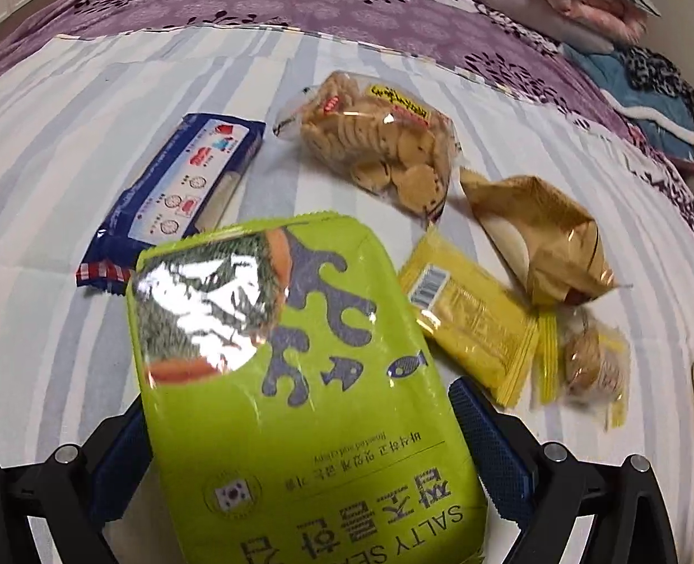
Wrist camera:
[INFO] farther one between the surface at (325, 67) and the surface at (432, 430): The surface at (325, 67).
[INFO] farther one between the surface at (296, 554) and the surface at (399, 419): The surface at (399, 419).
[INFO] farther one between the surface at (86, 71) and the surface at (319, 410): The surface at (86, 71).
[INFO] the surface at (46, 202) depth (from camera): 14 cm.
